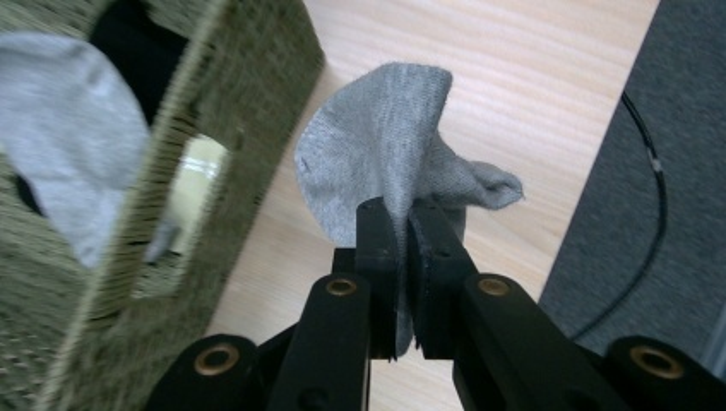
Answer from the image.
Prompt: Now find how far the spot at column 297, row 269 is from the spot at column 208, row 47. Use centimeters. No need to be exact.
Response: Approx. 15 centimeters.

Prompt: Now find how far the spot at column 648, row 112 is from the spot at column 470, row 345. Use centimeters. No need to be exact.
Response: Approx. 103 centimeters.

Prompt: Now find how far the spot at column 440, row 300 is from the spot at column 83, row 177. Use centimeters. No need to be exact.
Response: Approx. 23 centimeters.

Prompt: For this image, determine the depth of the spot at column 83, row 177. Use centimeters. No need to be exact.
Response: Approx. 22 centimeters.

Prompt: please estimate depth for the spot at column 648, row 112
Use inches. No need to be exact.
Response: Approx. 33 inches.

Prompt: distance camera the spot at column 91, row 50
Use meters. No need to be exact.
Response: Approx. 0.21 meters.

